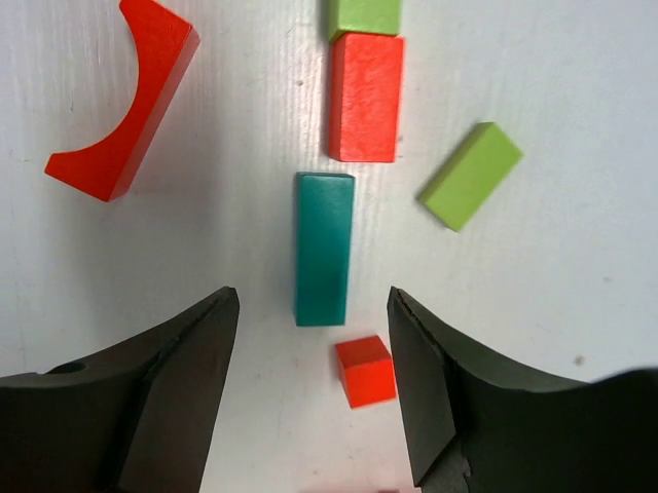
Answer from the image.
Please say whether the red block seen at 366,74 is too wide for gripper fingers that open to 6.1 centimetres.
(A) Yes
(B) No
(B)
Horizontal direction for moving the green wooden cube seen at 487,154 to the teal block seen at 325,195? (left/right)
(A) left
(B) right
(A)
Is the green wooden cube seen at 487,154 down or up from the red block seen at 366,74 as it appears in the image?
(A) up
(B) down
(B)
